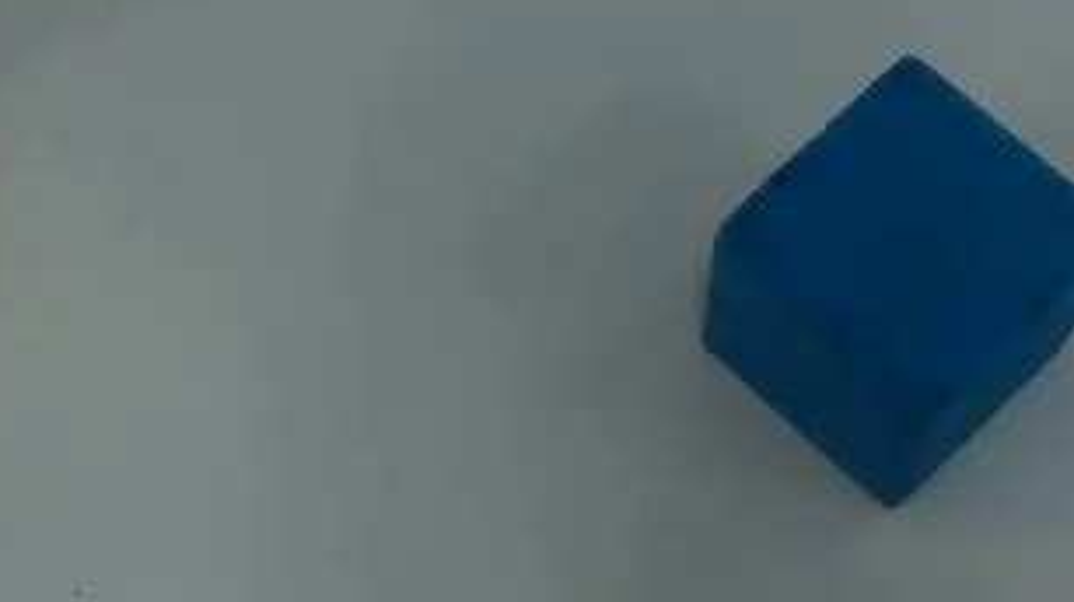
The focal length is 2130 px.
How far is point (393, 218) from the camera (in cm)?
41.4
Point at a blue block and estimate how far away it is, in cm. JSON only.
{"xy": [918, 264], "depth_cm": 35.0}
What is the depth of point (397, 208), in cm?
41.5
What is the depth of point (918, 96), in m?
0.36
